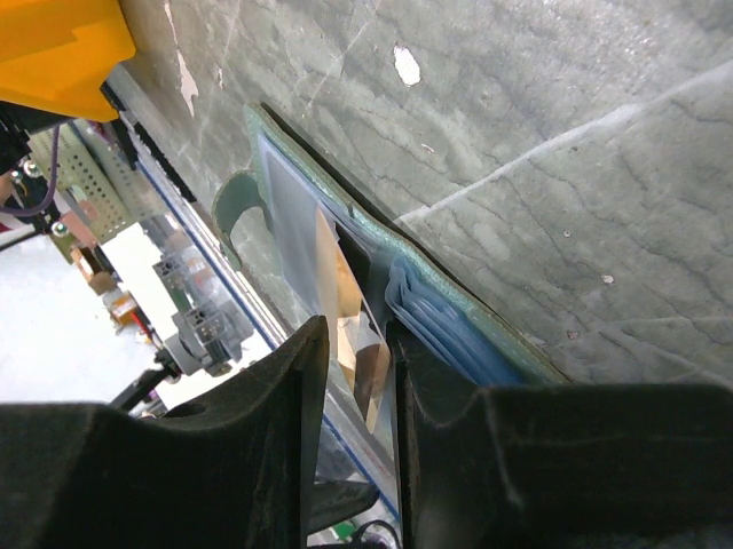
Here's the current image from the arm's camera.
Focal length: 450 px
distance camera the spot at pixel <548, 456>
It's about 3.3 centimeters away.
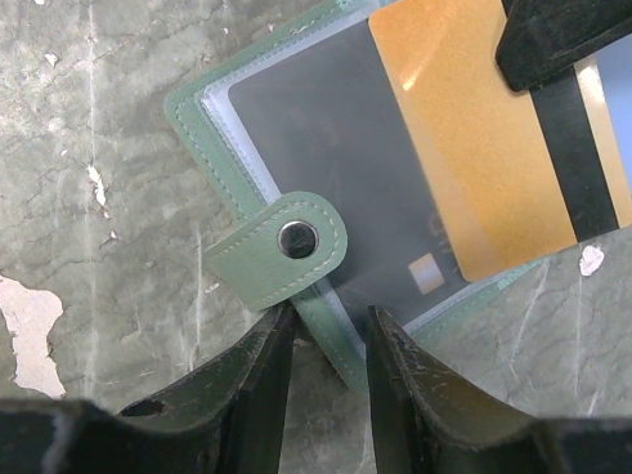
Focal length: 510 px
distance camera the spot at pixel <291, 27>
It's about 14.6 centimeters away.
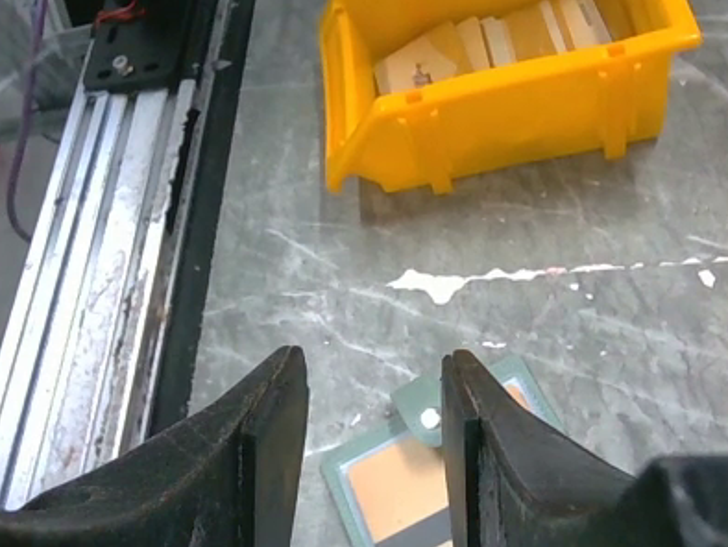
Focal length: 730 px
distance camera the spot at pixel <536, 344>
It's about 33.6 centimeters away.
